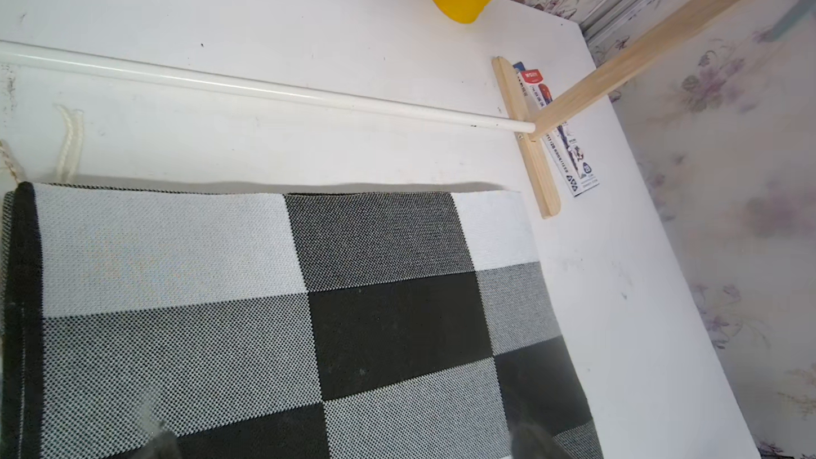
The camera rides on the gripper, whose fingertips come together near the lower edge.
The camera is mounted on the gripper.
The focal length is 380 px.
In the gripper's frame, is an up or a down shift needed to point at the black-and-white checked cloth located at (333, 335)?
down
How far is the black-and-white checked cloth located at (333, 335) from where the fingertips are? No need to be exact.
7 inches
